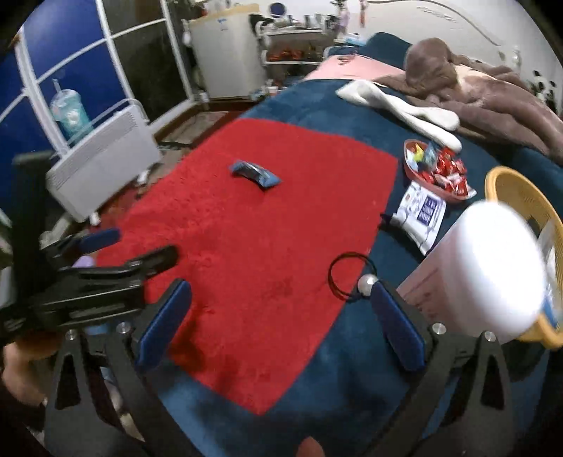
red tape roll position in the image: No red tape roll visible.
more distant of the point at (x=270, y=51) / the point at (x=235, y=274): The point at (x=270, y=51).
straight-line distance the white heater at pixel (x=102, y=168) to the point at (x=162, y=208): 1131 mm.
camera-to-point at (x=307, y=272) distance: 233 mm.
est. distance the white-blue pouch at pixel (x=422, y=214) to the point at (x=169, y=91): 2086 mm.
